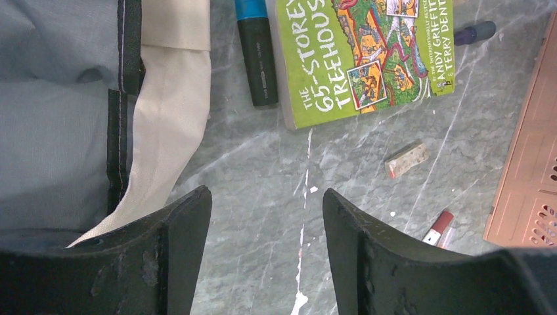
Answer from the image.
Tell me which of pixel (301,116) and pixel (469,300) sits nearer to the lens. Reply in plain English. It looks like pixel (469,300) is nearer.
